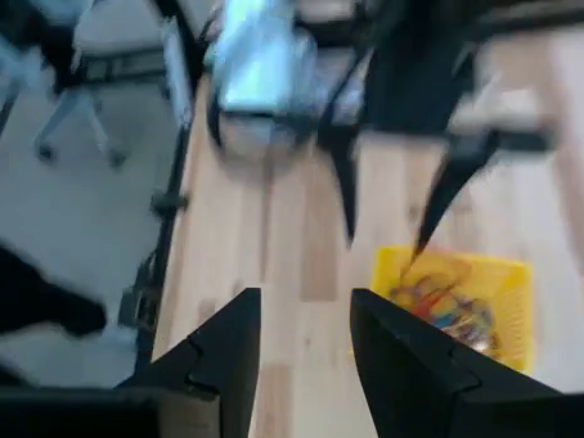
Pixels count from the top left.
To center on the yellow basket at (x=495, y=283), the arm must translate right.
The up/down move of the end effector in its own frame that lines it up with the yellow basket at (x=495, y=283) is 152 mm down.
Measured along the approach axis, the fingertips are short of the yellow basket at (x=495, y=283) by 306 mm.
